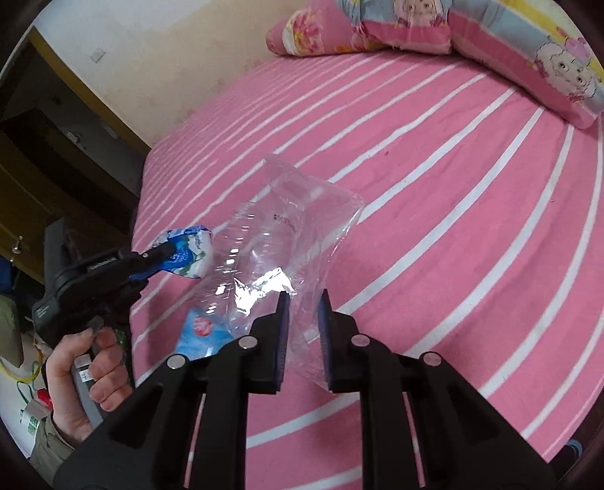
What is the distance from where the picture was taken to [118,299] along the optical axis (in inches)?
6.71

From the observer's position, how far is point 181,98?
1087mm

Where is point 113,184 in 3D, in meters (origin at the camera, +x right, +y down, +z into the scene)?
(-2.214, -0.679, 1.987)

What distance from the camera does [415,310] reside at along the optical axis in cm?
15.7

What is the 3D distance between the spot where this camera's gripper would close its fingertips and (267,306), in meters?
0.038

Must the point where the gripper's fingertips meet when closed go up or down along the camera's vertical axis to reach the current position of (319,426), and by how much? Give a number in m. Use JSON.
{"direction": "down", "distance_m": 0.107}

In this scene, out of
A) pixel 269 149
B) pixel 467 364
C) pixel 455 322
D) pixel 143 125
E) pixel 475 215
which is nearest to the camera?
pixel 467 364

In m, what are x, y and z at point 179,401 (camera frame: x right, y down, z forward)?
(-0.036, 0.047, 0.049)

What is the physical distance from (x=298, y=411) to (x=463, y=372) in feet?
0.427

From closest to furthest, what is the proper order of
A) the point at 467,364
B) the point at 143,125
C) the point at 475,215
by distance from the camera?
the point at 467,364 < the point at 475,215 < the point at 143,125

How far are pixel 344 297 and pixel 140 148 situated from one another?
158.3 centimetres

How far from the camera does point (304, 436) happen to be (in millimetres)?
137

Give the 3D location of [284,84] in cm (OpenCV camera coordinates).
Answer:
(-5.1, -43.2, 53.0)

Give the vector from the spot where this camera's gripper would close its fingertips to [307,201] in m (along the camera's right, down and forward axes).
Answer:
(0.002, -0.068, 0.047)

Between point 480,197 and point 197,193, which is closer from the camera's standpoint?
point 480,197

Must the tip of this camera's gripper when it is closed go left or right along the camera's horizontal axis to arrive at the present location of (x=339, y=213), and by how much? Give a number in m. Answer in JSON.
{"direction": "right", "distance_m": 0.024}

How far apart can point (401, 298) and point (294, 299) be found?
3.32 inches

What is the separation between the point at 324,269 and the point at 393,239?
8.3cm

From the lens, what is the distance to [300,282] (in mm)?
151

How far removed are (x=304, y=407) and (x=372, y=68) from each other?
576 millimetres

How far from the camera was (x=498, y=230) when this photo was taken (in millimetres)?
151

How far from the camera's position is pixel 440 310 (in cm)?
14.8

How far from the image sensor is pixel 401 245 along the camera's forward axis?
0.188 m

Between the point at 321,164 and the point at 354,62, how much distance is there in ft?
1.274

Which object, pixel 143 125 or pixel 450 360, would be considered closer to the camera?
pixel 450 360

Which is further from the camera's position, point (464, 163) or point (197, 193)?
point (197, 193)

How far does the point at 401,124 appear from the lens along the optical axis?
262 mm
